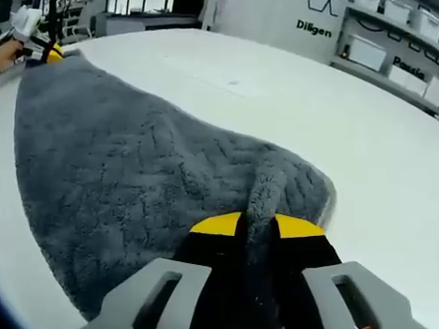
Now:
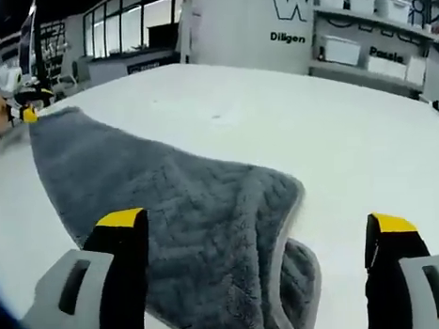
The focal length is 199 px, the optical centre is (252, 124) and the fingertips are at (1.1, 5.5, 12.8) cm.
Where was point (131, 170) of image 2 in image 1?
[112, 126]
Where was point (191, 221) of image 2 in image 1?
[182, 214]
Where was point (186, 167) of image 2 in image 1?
[186, 133]
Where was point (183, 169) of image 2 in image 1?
[182, 135]
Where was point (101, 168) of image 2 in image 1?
[79, 119]
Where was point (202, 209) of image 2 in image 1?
[200, 197]
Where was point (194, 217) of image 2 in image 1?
[186, 209]
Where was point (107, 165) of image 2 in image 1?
[87, 117]
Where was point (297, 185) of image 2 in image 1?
[327, 184]
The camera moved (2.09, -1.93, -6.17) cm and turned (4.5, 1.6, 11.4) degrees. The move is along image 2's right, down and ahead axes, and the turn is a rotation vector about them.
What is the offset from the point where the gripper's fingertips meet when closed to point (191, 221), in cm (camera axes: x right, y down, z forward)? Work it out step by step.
In image 1: (182, 214)
Lens distortion: too large to triangulate
Estimated depth ≈ 16.9 cm
Right of the camera ≈ -5.9 cm
Down from the camera ≈ 9.3 cm
From the fingertips = (right, down, depth) - fingertips = (-5.9, 9.3, 16.9) - (1.1, 5.5, 12.8) = (-7.0, 3.8, 4.1) cm
Is that point where the fingertips would close? no
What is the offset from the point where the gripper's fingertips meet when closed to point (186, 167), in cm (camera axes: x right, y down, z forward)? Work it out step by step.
In image 1: (186, 133)
Lens distortion: small
With the camera's turn undone = (186, 133) rotated by (-4.5, -1.6, -11.4) degrees = (184, 163)
Shift in y = 163 - 167 = -4 px, too small to triangulate
Estimated depth ≈ 24.7 cm
Right of the camera ≈ -8.7 cm
Down from the camera ≈ 5.7 cm
From the fingertips = (right, down, depth) - fingertips = (-8.7, 5.7, 24.7) - (1.1, 5.5, 12.8) = (-9.8, 0.2, 11.9) cm
Is that point where the fingertips would close? no
